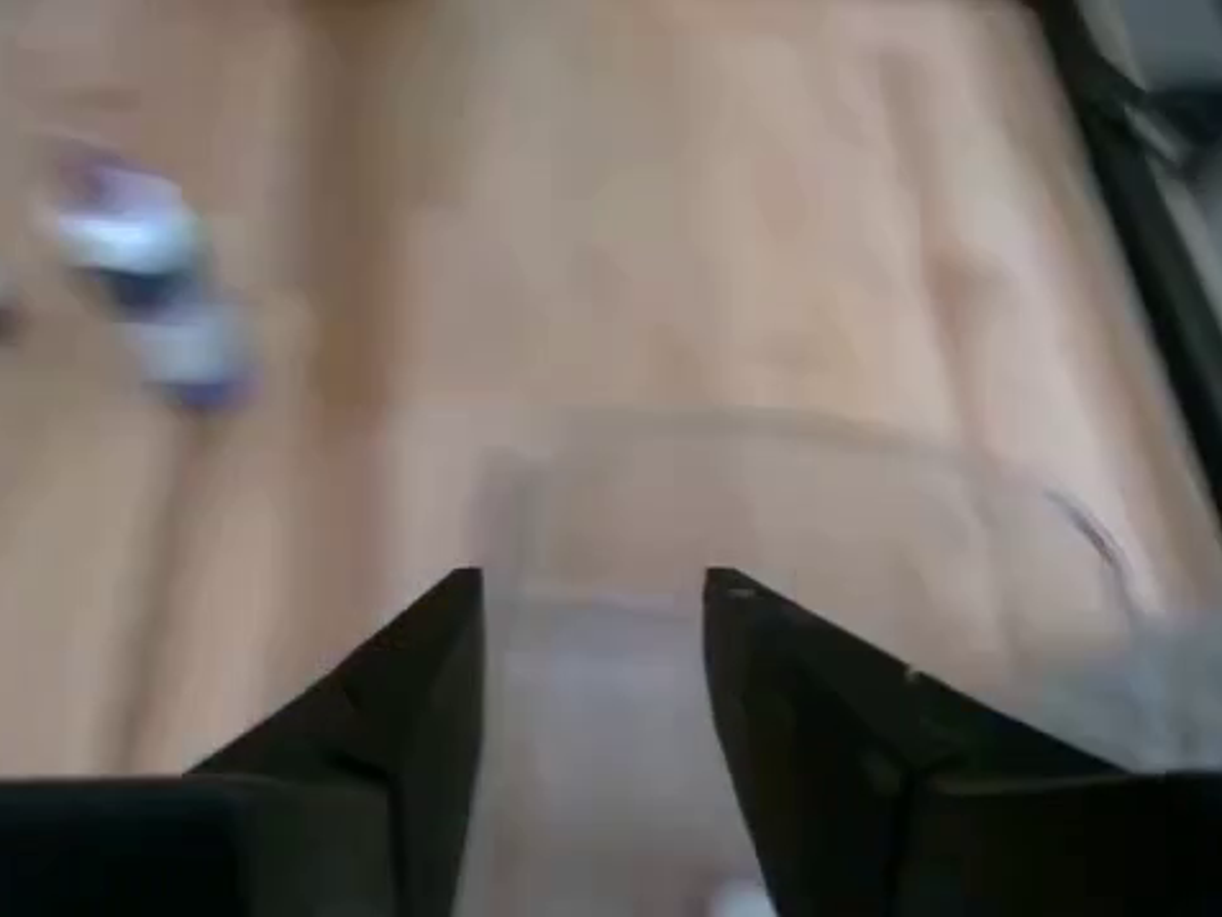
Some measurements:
1. i need the depth for the small bottle located at x=126, y=221
Give it in inches. Answer in JSON.
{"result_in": 9.2}
2. Give your best guess for how wide the small bottle located at x=126, y=221 is. Give it in inches. Answer in JSON.
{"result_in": 1.3}
